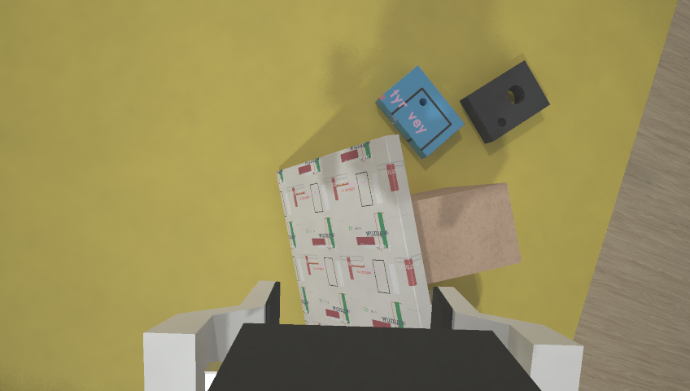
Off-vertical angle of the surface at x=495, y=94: 90 degrees
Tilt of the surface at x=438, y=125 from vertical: 90 degrees
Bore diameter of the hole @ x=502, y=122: 0.3 in
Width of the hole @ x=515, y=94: 0.6 in
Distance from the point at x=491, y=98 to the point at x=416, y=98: 2.5 in
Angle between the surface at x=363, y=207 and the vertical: 30 degrees
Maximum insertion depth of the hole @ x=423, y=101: 0.4 in
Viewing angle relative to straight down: 7 degrees
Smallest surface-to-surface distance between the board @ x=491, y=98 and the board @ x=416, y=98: 0.5 in
